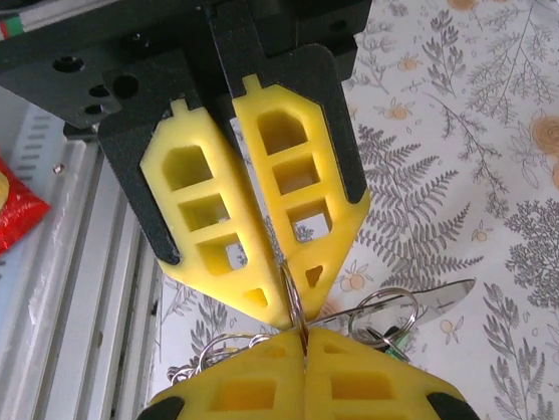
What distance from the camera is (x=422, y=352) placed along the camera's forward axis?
0.258m

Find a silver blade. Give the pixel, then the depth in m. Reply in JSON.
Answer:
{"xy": [447, 298], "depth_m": 0.269}

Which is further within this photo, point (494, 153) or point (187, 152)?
point (494, 153)

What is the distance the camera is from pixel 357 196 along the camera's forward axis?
0.325ft

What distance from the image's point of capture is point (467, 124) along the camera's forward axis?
32.6 centimetres

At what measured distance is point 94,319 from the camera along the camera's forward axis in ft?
0.968

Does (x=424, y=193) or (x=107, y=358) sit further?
(x=424, y=193)

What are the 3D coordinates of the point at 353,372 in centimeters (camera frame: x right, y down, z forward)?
(1.3, 2.9, 7.1)

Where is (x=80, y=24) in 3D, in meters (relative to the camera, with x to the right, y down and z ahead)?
(-0.044, -0.041, 0.088)

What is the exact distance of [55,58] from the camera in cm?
8.9

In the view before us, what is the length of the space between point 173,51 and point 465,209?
0.869ft

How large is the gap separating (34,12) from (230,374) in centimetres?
8.9

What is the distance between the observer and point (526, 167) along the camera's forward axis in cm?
30.3

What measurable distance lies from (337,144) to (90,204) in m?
0.294

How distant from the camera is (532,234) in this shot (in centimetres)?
28.1

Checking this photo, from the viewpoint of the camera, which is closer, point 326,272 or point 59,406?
point 326,272

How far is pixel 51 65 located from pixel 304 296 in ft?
0.268

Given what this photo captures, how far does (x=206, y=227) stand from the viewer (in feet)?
0.326
